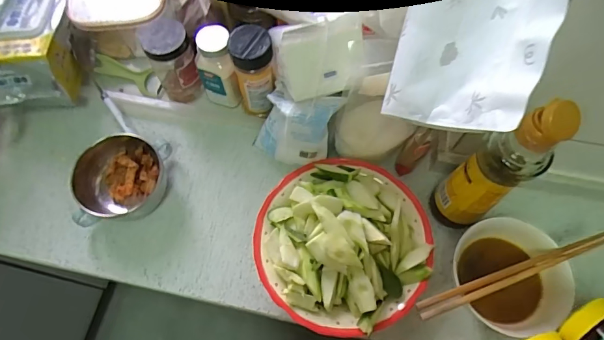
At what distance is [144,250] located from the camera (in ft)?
1.722

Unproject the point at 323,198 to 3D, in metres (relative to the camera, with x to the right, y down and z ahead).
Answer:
(0.024, 0.032, 0.461)

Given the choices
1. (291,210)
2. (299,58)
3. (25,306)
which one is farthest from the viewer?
(25,306)

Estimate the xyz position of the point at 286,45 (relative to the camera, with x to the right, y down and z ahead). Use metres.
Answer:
(-0.017, -0.131, 0.430)

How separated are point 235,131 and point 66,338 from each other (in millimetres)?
863

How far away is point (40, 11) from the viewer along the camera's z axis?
551mm

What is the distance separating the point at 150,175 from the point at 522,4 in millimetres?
453

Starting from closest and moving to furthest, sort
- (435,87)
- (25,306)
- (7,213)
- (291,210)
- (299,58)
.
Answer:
(435,87)
(299,58)
(291,210)
(7,213)
(25,306)

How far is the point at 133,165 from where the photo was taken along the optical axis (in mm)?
528

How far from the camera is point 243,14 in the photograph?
57.4 cm

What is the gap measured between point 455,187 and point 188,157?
35.5 cm

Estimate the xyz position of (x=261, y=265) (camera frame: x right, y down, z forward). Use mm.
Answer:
(-47, 111, 472)

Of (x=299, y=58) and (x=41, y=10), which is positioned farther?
(x=41, y=10)

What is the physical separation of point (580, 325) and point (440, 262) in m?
0.167

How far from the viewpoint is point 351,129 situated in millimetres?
497

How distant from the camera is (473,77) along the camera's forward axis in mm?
334

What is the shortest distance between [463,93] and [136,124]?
0.453 meters

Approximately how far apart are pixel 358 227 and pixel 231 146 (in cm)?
23.2

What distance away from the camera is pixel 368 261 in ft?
1.451

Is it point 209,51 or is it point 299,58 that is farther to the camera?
point 209,51

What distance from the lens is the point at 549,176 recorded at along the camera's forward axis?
0.538 metres

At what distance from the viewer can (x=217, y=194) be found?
547mm

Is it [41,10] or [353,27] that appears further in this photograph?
[41,10]
